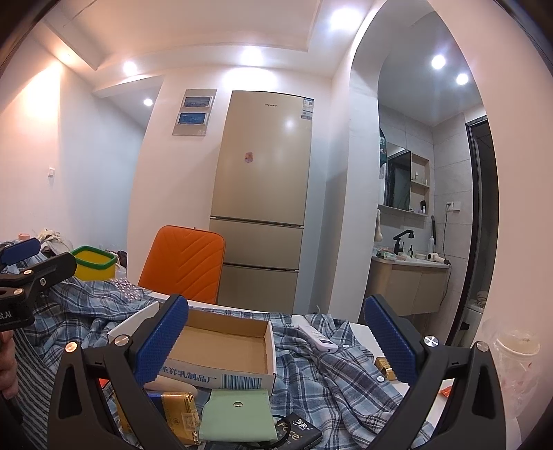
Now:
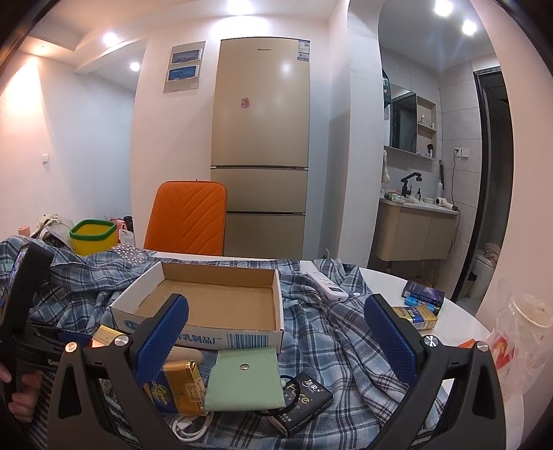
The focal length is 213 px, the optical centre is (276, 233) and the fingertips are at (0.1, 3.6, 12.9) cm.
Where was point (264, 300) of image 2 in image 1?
[256, 349]
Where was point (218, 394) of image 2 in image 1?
[212, 425]
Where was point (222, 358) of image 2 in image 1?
[216, 396]
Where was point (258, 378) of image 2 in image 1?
[251, 414]
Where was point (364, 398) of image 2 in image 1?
[352, 436]
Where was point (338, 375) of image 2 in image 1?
[327, 416]
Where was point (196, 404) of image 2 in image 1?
[190, 433]
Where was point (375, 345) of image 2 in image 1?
[363, 390]
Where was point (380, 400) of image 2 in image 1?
[367, 437]
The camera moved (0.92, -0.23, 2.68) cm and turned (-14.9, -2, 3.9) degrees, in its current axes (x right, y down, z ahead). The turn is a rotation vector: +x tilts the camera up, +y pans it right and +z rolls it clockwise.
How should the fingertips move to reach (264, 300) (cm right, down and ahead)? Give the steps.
Match in image 1: (256, 349)
Lens distortion: too large to triangulate
Estimated depth: about 36.5 cm
Right of the camera: about -2.1 cm
Down from the camera: about 11.9 cm
From the fingertips = (right, down, depth) - fingertips = (-2.1, 11.9, 36.5) - (0.1, 3.6, 12.9) = (-2.2, 8.3, 23.6) cm
Between the fingers? no
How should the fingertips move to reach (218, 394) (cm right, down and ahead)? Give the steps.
Match in image 1: (212, 425)
Lens distortion: too large to triangulate
Estimated depth: about 14.6 cm
Right of the camera: about -5.2 cm
Down from the camera: about 14.4 cm
From the fingertips = (right, down, depth) - fingertips = (-5.2, 14.4, 14.6) - (0.1, 3.6, 12.9) = (-5.3, 10.8, 1.7) cm
Between the fingers? no
